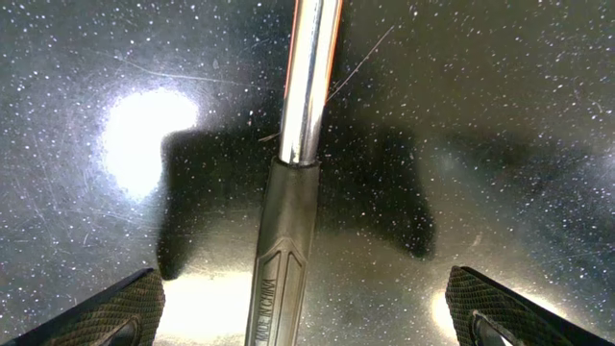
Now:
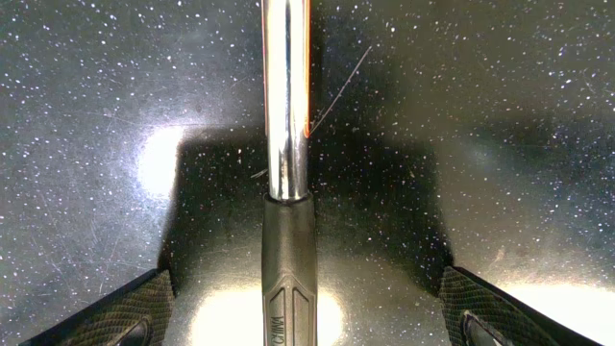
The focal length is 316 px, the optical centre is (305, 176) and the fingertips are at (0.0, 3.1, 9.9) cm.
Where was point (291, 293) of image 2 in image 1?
[287, 257]
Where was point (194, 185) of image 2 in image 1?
[200, 142]
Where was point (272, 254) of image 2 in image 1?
[274, 216]
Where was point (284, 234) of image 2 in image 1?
[290, 197]
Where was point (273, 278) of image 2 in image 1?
[271, 240]
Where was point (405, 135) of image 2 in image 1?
[410, 118]
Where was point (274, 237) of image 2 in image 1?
[278, 200]
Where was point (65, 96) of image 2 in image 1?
[74, 31]
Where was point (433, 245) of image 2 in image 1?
[420, 226]
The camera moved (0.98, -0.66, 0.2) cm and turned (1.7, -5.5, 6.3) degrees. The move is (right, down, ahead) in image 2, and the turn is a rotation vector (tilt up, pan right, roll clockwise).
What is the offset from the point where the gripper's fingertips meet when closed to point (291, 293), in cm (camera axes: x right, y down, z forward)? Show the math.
Match in image 1: (287, 257)
Lens distortion: small
With the camera's turn undone = (287, 257) rotated by (-1.7, 5.5, -6.3) degrees = (327, 267)
Parallax in x = 327 - 291 = 36 px
Pixels from centre = 327 - 305 = 22 px
Depth = (focal length * move right - pixels from centre * move ahead) / parallax = (316 * 0.98 - 22 * 0.2) / 36 = (309.68 - 4.4) / 36 = 305.28 / 36 = 8.5 cm
Right of the camera = (x - centre x) * depth / focal length = (291 - 305) * 8.5 / 316 = -0.4 cm
Down from the camera = (y - centre y) * depth / focal length = (293 - 176) * 8.5 / 316 = 3.1 cm
Offset = (right, down, depth) - fingertips = (-0.4, 3.1, 8.5) - (0.0, 3.1, 9.9) = (-0.4, 0.0, -1.4) cm
Between the fingers? yes
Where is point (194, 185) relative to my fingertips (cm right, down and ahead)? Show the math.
Match in image 1: (200, 142)
Lens distortion: small
With the camera's turn undone = (200, 142) rotated by (-1.7, 5.5, -6.3) degrees = (230, 162)
Parallax in x = 230 - 194 = 36 px
Pixels from centre = 230 - 305 = -75 px
Depth = (focal length * move right - pixels from centre * move ahead) / parallax = (316 * 0.98 - (-75) * 0.2) / 36 = (309.68 - (-15)) / 36 = 324.68 / 36 = 9.0 cm
Right of the camera = (x - centre x) * depth / focal length = (194 - 305) * 9.0 / 316 = -3.2 cm
Down from the camera = (y - centre y) * depth / focal length = (185 - 176) * 9.0 / 316 = 0.3 cm
Offset = (right, down, depth) - fingertips = (-3.2, 0.3, 9.0) - (0.0, 3.1, 9.9) = (-3.2, -2.8, -0.9) cm
Between the fingers? no
